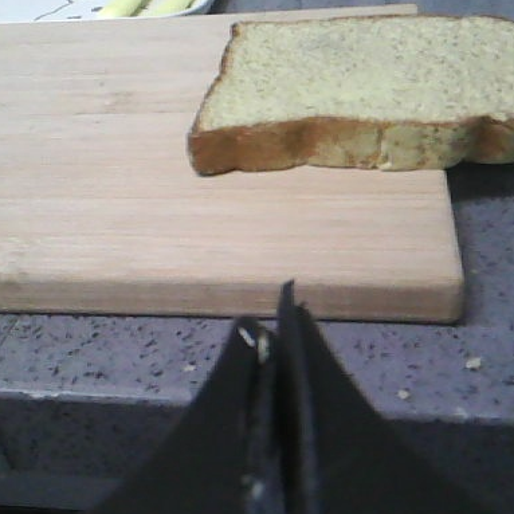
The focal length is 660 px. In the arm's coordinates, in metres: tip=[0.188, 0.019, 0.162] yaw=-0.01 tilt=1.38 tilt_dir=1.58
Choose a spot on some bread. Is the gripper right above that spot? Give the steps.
Bread: at (387, 91)
Going straight down, the gripper lands: below the image
Offset right in the image ≈ 0.043 m
Offset up in the image ≈ 0.157 m
Image right, in the arm's axes = (cos(yaw), sin(yaw)) = (cos(-0.01), sin(-0.01)) = (1.000, -0.010)
Image up, in the arm's axes = (-sin(yaw), cos(yaw)) = (0.010, 1.000)
Move = offset right × image right + offset up × image up = 0.043 × (1.000, -0.010) + 0.157 × (0.010, 1.000) = (0.045, 0.157) m
Target = tip + move = (0.188, 0.019) + (0.045, 0.157) = (0.233, 0.176) m
Distance to move = √(0.045² + 0.157²) = 0.163 m
Lined up (within 0.02 m)? 0.163 ≥ 0.02, so no
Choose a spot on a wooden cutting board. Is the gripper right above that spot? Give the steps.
Wooden cutting board: at (16, 177)
Going straight down, the gripper lands: below the image
Offset right in the image ≈ -0.103 m
Offset up in the image ≈ 0.139 m
Image right, in the arm's axes = (cos(yaw), sin(yaw)) = (cos(-0.01), sin(-0.01)) = (1.000, -0.010)
Image up, in the arm's axes = (-sin(yaw), cos(yaw)) = (0.010, 1.000)
Move = offset right × image right + offset up × image up = -0.103 × (1.000, -0.010) + 0.139 × (0.010, 1.000) = (-0.102, 0.140) m
Target = tip + move = (0.188, 0.019) + (-0.102, 0.140) = (0.086, 0.159) m
Distance to move = √((-0.102)² + 0.140²) = 0.173 m
Lined up (within 0.02 m)? 0.173 ≥ 0.02, so no
